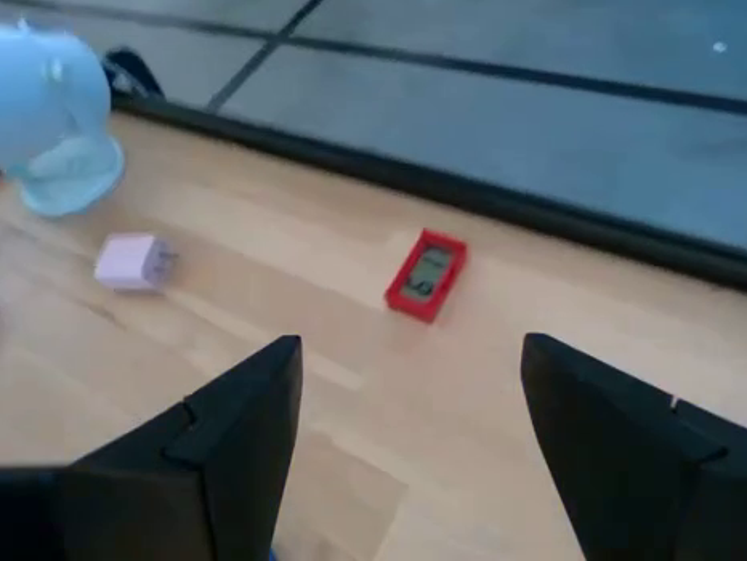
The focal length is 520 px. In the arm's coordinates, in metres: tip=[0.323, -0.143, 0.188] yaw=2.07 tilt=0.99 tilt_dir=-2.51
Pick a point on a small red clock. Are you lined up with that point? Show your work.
Small red clock: at (420, 287)
Going straight down, the gripper lands at: (472, 529)
Gap right in the image ≈ -0.017 m
Gap up in the image ≈ 0.147 m
Image right, in the arm's axes = (cos(yaw), sin(yaw)) = (cos(2.07), sin(2.07)) = (-0.479, 0.878)
Image up, in the arm's axes = (-sin(yaw), cos(yaw)) = (-0.878, -0.479)
Move = gap right × image right + gap up × image up = -0.017 × (-0.479, 0.878) + 0.147 × (-0.878, -0.479) = (-0.121, -0.085) m
Target = tip + move = (0.323, -0.143) + (-0.121, -0.085) = (0.202, -0.228) m
Length of the move = √((-0.121)² + (-0.085)²) = 0.148 m
Lined up (within 0.02 m)? 0.148 ≥ 0.02, so no
